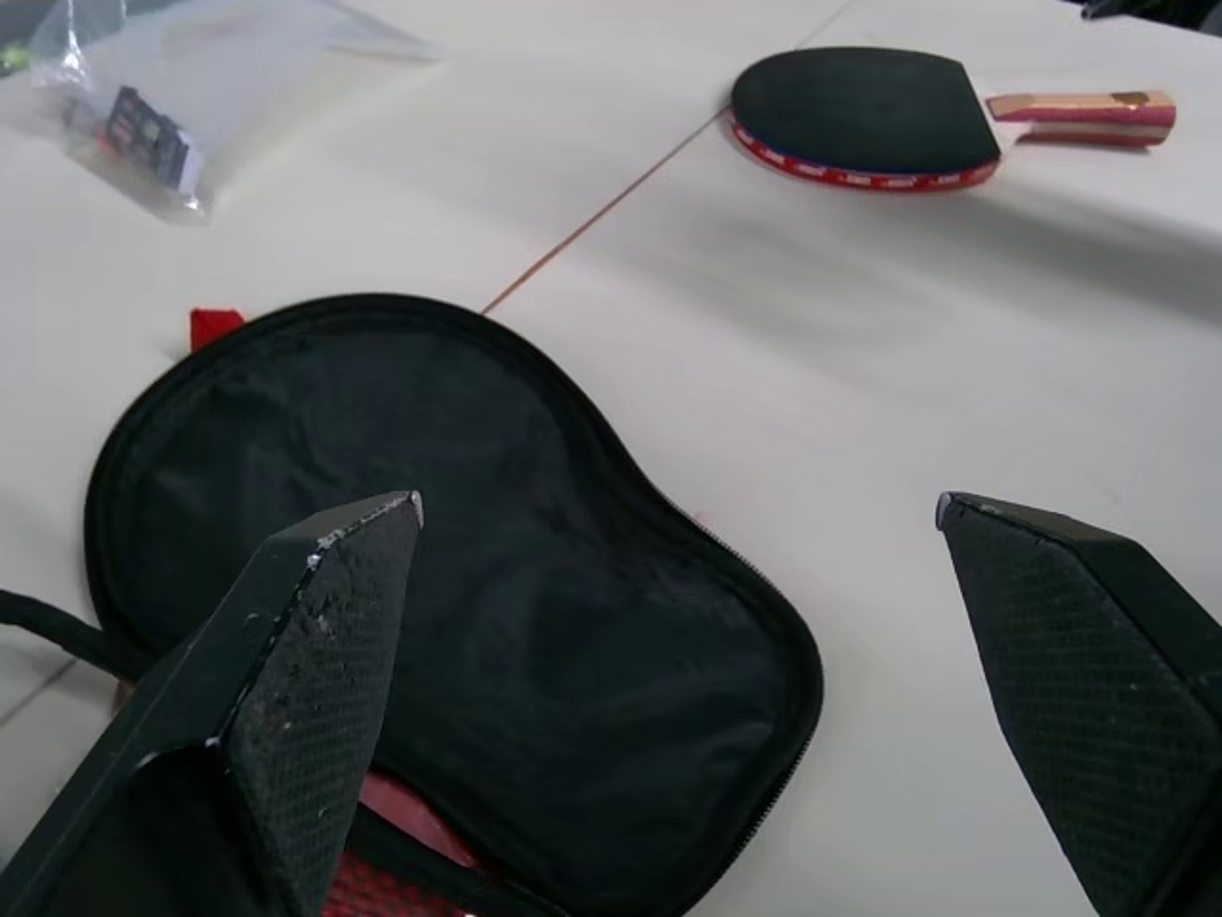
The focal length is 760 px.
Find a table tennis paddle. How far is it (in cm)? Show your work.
Position in the image: (862, 117)
Edge pixels: (732, 104), (1152, 146)
Span in pixels = √((1152 − 732)² + (146 − 104)²) = 422 px
True span ≈ 25.3 cm
Distance = focal length × true span / span in pixels = 760 × 25.3 / 422 = 45.6 cm
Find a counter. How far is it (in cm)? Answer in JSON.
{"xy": [632, 287], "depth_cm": 35.1}
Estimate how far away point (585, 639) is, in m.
0.24
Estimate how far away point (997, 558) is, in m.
0.09
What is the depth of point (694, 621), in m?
0.25
